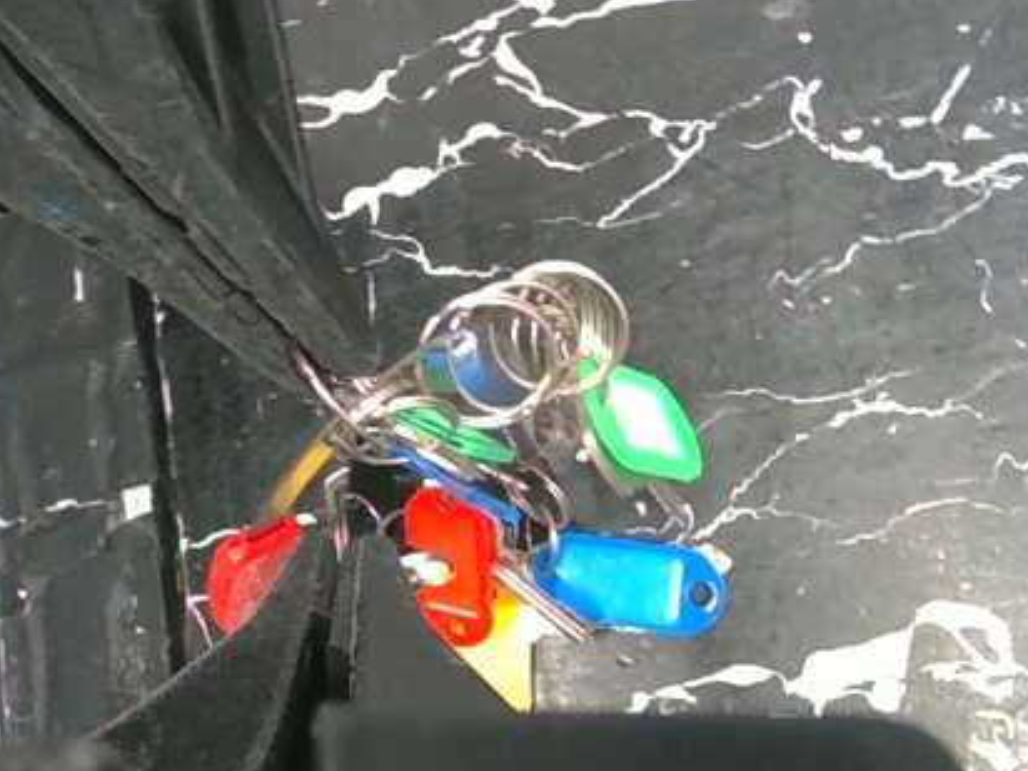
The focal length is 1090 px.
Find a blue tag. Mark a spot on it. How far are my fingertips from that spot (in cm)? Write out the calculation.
Where the fingertips would meet: pixel (341, 558), depth ≈ 14.9 cm
Blue tag: pixel (627, 582), depth ≈ 26.9 cm
Forward = object depth - fingertip depth = 26.9 - 14.9 = 12.0 cm
Right of the fingertips ≈ 6.5 cm
Down from the fingertips ≈ 2.0 cm
Straight-line distance = √(forward² + right² + down²) = √(12.0² + 6.5² + 2.0²) = 13.8 cm
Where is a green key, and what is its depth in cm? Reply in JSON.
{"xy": [465, 442], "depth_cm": 18.4}
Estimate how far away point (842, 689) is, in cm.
26.2
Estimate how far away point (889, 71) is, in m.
0.285
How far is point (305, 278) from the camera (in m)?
0.148
